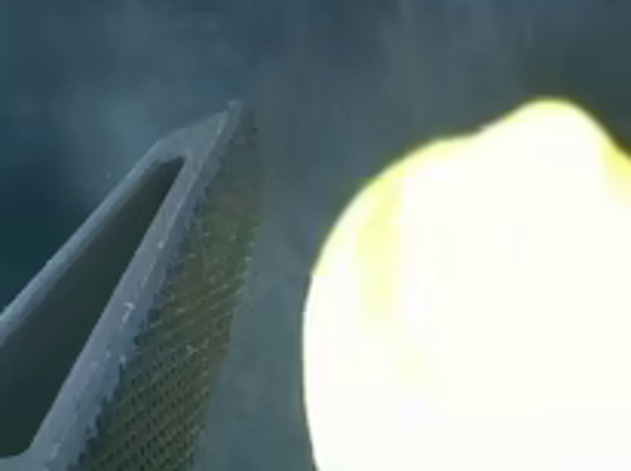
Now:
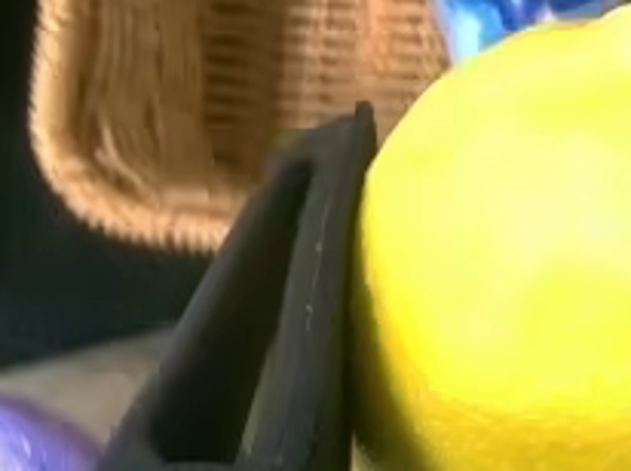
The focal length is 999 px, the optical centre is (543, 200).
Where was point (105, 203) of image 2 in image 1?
out of view
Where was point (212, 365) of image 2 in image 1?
on the gripper
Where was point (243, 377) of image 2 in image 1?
on the gripper
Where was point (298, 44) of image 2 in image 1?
out of view
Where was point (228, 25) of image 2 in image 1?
out of view
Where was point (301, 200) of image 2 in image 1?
on the gripper
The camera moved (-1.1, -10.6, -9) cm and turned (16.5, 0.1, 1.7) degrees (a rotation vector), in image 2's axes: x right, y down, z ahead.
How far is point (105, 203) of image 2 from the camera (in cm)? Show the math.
Match in image 1: out of view, so can't triangulate
Depth: about 21.1 cm
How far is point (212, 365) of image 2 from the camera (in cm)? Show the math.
Match in image 1: it moves with the camera, so can't triangulate
Depth: about 9.7 cm
